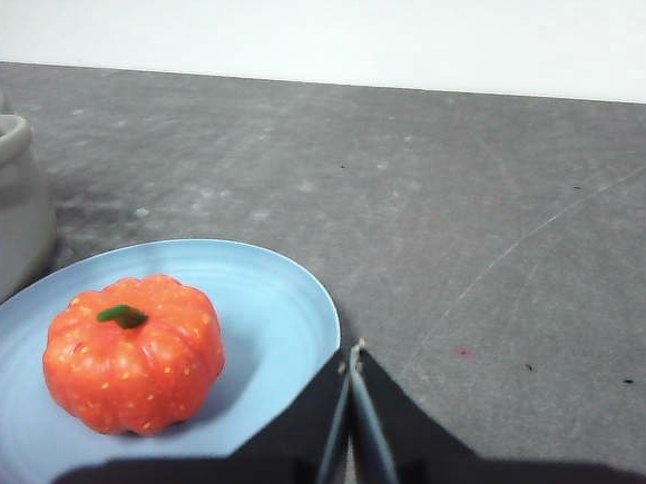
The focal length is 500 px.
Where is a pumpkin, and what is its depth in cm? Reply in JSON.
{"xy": [135, 357], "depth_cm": 21.8}
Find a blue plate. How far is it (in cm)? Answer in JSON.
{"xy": [276, 313], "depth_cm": 31.6}
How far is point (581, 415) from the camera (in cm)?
25.9
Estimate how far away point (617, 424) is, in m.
0.254
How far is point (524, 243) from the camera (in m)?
0.390
